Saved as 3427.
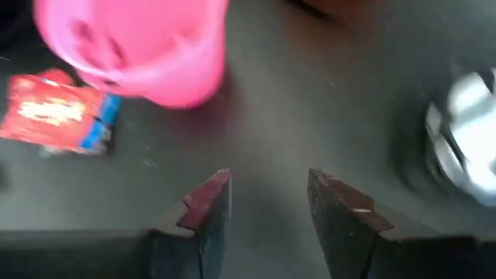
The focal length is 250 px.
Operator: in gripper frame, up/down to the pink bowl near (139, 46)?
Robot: up: 53 mm
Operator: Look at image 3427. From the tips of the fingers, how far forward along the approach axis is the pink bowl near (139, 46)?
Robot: 222 mm
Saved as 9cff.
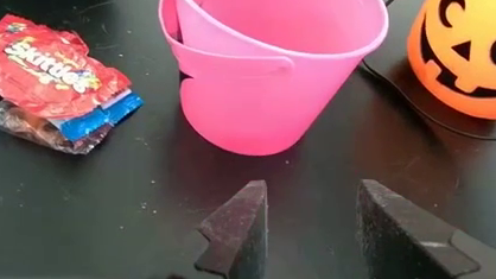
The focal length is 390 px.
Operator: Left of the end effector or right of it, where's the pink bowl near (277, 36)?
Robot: left
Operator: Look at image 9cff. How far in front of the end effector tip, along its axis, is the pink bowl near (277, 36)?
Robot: 252 mm
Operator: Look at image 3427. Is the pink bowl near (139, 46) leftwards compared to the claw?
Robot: yes
